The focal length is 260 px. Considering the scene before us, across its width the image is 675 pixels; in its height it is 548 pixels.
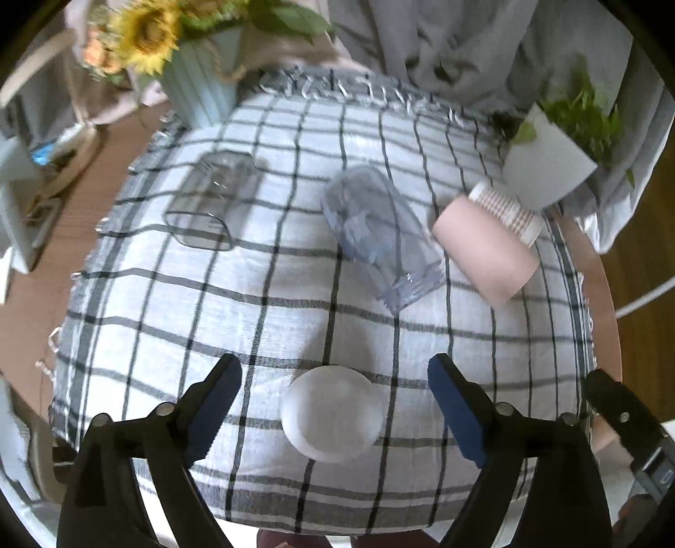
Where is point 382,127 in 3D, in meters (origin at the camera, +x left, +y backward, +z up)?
(-0.076, -0.346, 0.249)

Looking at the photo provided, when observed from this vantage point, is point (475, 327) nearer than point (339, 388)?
No

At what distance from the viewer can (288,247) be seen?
243mm

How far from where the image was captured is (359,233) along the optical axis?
0.194 metres

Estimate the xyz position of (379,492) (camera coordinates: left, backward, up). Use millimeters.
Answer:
(-38, -164, -172)

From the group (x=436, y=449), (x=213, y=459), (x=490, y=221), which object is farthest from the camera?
(x=490, y=221)

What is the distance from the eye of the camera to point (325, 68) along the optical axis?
0.340 m

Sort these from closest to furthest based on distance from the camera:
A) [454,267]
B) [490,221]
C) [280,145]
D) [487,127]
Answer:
[490,221] < [454,267] < [280,145] < [487,127]

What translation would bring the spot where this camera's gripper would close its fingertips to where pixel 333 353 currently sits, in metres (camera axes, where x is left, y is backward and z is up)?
(0.001, -0.079, -0.020)

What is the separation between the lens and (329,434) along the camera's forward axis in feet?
0.426

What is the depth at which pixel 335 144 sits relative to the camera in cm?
31.3

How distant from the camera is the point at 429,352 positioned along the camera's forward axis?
0.719 ft

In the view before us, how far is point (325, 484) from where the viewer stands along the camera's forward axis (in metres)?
0.164

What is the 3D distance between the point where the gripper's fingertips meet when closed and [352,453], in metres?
0.063

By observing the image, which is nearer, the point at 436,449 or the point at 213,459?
the point at 213,459

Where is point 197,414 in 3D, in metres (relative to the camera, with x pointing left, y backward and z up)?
(0.043, -0.067, -0.041)

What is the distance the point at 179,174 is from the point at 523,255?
1.301ft

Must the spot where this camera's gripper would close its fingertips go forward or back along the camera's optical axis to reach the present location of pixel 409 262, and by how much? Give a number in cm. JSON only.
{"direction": "forward", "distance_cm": 5.3}

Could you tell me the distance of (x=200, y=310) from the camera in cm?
20.8

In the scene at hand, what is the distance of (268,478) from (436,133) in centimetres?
51.8

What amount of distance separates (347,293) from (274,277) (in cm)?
6.7

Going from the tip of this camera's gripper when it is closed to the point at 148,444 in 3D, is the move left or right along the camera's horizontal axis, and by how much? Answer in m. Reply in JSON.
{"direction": "left", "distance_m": 0.052}

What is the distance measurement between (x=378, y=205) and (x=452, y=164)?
0.781 feet

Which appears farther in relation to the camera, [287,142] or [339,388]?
[287,142]

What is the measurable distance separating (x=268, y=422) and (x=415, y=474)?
0.134 meters

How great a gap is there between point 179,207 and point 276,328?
13.4cm

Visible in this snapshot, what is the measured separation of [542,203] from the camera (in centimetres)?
31.3
